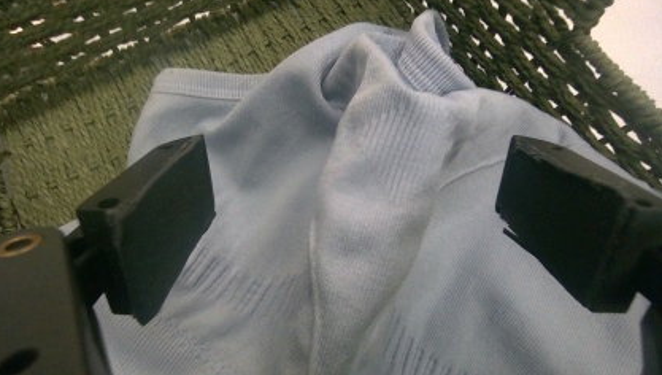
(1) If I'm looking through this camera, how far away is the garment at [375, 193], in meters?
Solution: 0.091 m.
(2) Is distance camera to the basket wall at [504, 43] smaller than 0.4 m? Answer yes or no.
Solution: Yes.
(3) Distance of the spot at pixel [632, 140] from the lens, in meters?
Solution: 0.129 m.
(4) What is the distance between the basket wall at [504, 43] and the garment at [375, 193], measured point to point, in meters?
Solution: 0.121 m.
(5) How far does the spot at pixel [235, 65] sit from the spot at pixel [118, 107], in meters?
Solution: 0.070 m.
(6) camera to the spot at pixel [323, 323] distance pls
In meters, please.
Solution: 0.085 m.
